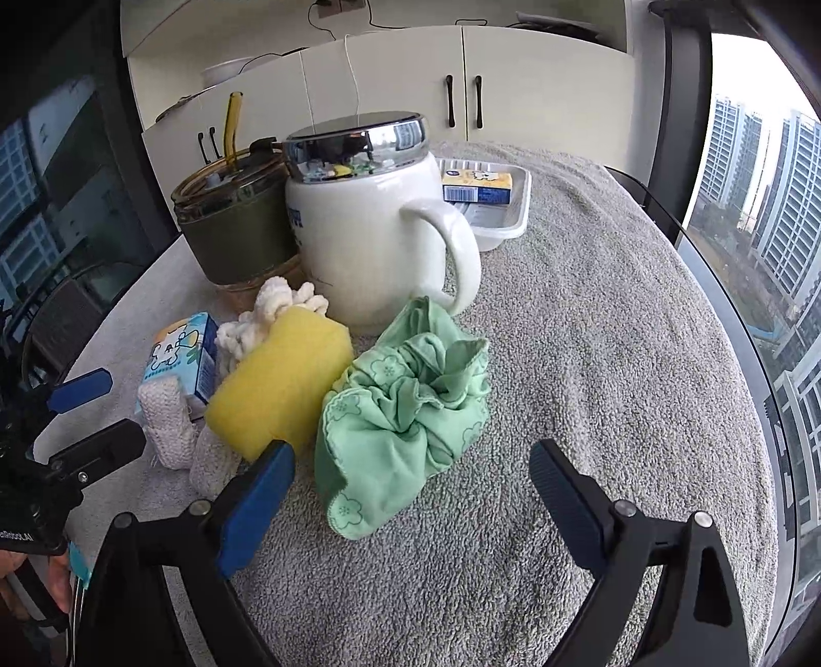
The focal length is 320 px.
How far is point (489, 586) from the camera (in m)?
0.099
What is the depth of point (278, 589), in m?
0.101
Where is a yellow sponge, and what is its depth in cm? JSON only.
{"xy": [280, 383], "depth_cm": 10.4}
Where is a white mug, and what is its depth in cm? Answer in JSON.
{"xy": [370, 236], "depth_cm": 13.8}
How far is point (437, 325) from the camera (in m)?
0.137
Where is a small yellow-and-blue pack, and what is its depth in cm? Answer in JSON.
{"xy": [477, 188], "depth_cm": 28.3}
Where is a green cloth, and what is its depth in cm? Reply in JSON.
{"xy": [406, 411], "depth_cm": 11.7}
